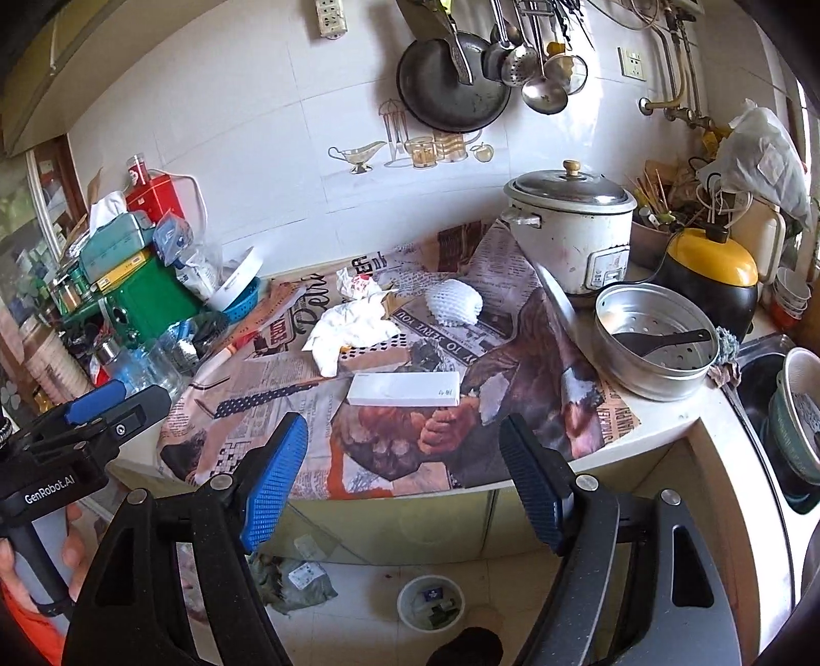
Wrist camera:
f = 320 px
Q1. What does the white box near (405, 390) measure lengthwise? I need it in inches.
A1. 6.2in.

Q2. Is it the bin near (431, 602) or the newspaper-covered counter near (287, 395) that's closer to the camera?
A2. The newspaper-covered counter.

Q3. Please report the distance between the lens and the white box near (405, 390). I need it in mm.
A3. 433mm.

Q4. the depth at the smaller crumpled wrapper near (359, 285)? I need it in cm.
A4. 54.0cm.

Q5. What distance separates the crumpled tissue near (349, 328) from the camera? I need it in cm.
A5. 52.9cm.

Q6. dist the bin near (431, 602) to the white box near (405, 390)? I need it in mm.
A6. 777mm.

